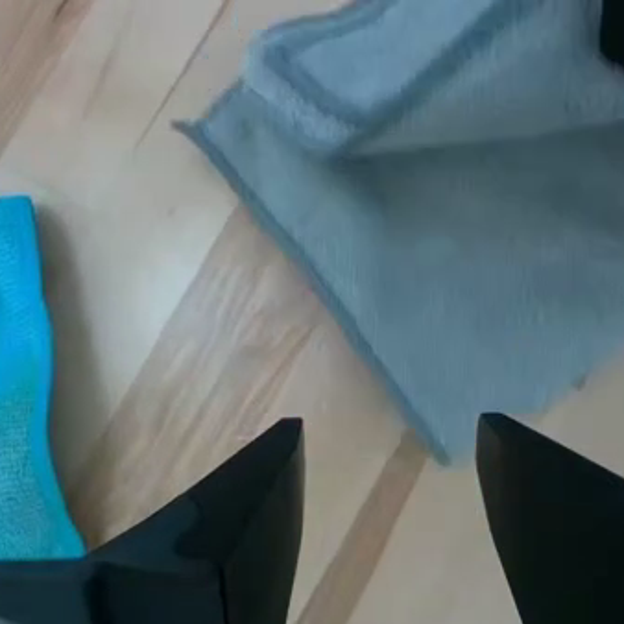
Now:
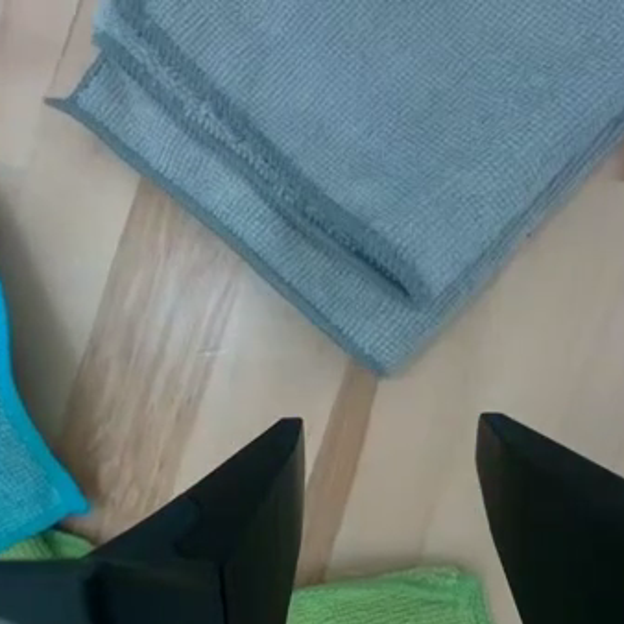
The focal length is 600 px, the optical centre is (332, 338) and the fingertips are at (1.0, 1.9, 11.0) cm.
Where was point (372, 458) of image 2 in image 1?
[397, 545]
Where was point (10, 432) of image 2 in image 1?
[32, 485]
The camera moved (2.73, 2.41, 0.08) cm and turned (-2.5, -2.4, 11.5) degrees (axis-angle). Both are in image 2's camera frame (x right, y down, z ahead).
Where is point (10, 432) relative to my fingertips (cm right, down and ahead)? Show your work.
Match in image 1: (32, 485)
Lens distortion: small
Without the rotation = (32, 485) rotated by (2.5, 2.4, -11.5) degrees = (97, 508)
Shift in x = 97 − 10 = 87 px
Pixels from centre = 97 − 332 = -235 px
Depth = (focal length × move right − pixels from centre × move ahead) ÷ shift = (600 × 2.73 − (-235) × 0.08) ÷ 87 = (1638 − (-18.8)) ÷ 87 = 1656.8 ÷ 87 = 19.0 cm
Right of the camera = (x − centre x) × depth ÷ focal length = (10 − 332) × 19.0 ÷ 600 = -10.2 cm
Down from the camera = (y − centre y) × depth ÷ focal length = (432 − 338) × 19.0 ÷ 600 = 3.0 cm
Offset = (right, down, depth) − fingertips = (-10.2, 3.0, 19.0) − (1.0, 1.9, 11.0) = (-11.2, 1.1, 8.0) cm
Between the fingers? no
